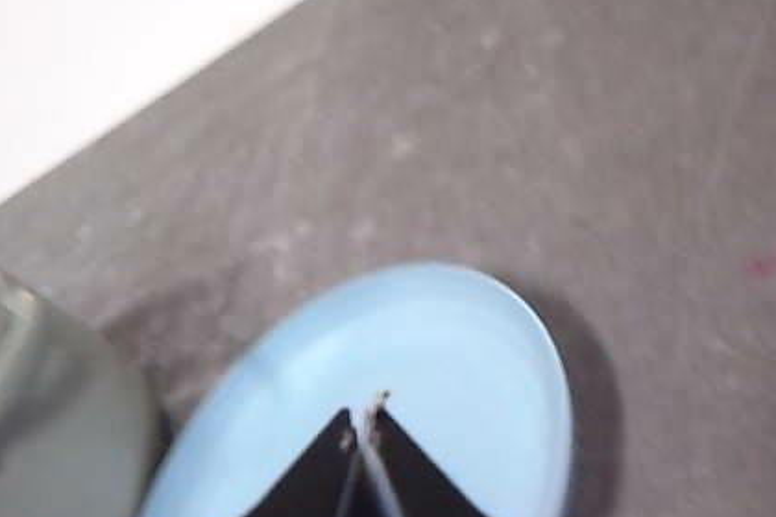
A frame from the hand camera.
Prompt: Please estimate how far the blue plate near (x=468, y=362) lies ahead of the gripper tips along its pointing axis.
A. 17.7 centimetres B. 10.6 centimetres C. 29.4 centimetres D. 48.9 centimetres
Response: A

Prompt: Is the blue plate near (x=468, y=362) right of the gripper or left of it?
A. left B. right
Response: B

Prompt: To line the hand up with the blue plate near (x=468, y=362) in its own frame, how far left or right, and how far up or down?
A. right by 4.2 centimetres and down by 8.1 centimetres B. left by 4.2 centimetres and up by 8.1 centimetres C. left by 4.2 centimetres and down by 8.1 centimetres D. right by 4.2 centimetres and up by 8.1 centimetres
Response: A

